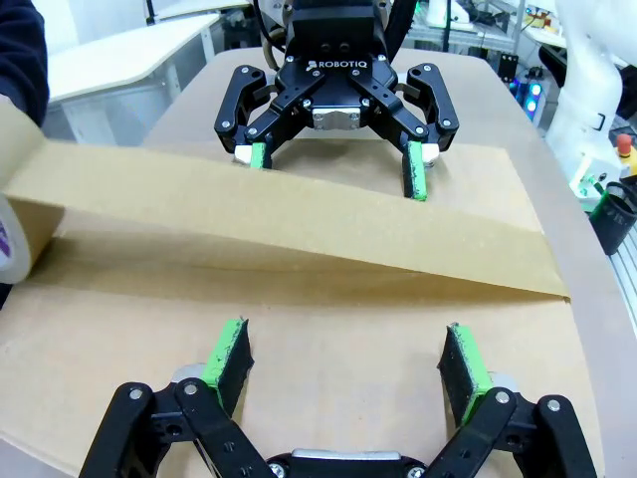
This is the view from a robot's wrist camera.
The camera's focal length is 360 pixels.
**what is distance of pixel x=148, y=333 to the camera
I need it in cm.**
15.6 cm.

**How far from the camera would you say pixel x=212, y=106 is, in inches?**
I'd estimate 21.2 in.

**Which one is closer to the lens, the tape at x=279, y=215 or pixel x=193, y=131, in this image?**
The tape at x=279, y=215 is in front.

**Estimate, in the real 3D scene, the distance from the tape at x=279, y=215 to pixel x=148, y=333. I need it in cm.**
Around 8.4 cm.

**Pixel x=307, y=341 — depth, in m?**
Roughly 0.152 m.

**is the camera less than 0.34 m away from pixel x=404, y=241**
yes

